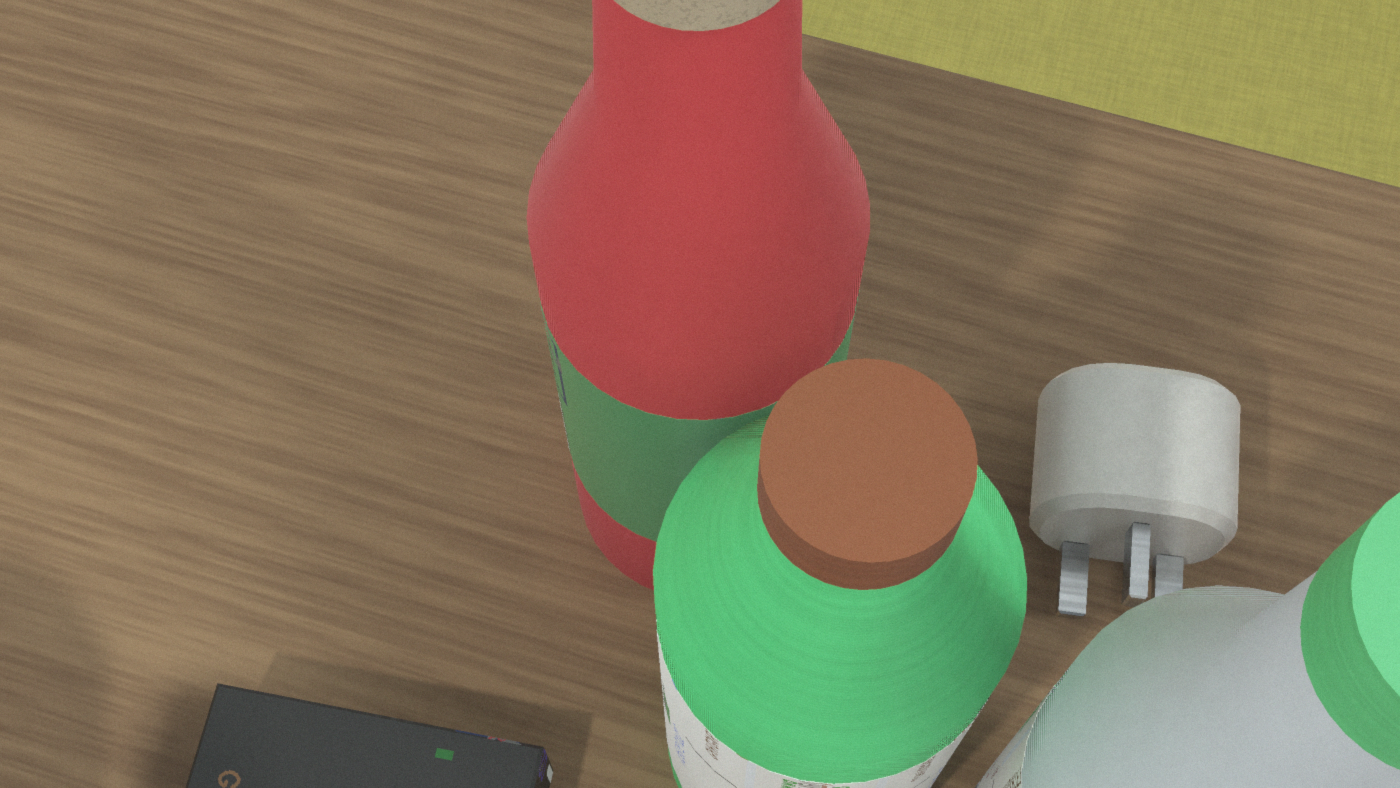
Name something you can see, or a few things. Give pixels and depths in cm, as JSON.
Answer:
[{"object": "plug", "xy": [1133, 476], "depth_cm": 39.0}]

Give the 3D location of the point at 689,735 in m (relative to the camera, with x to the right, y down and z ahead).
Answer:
(-0.002, 0.063, 0.322)

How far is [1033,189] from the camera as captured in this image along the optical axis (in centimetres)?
46.5

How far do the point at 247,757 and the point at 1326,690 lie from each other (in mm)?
254

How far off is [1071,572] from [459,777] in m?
0.15

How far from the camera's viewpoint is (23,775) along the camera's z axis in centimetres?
40.5

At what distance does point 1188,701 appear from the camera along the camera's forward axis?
0.774ft

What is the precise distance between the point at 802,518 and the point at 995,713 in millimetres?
190

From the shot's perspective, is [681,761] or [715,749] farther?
[681,761]

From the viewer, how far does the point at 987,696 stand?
11.16 inches

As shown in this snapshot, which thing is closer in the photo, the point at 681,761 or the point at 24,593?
the point at 681,761

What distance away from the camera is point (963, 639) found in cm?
27.1

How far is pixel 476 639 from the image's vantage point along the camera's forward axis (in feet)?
1.37

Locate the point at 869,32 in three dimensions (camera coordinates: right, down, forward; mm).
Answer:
(151, -321, 1557)

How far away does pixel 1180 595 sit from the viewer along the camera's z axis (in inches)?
10.74

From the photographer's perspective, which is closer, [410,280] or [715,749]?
[715,749]

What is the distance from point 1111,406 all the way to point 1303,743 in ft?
0.65

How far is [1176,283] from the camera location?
1.489 feet
